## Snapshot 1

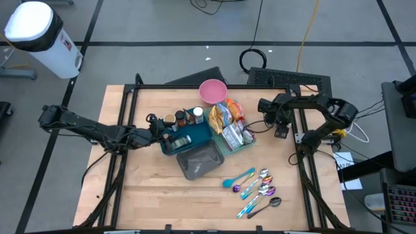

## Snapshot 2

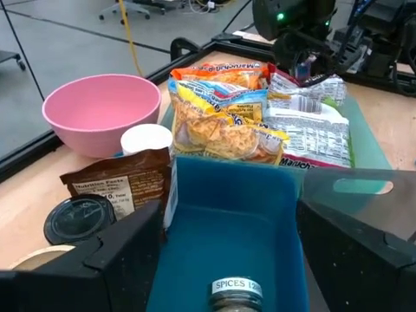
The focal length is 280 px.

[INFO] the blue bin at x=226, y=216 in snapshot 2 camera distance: 314 millimeters
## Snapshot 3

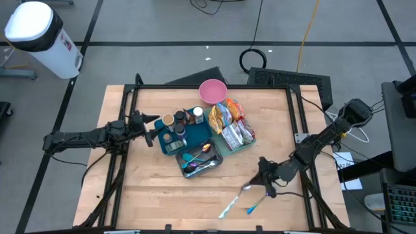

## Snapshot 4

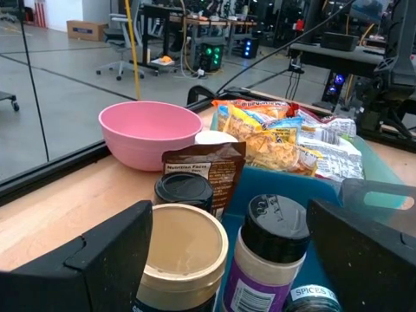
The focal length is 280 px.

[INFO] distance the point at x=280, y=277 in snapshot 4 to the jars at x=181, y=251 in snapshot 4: 66 millimeters
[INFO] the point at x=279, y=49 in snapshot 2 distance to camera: 374 millimeters
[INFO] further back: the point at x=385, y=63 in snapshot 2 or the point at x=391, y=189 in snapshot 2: The point at x=385, y=63 in snapshot 2
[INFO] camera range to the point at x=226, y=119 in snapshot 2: 293 millimeters
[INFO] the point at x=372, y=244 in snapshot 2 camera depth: 67 millimeters
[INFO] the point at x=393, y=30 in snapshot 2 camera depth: 497 millimeters
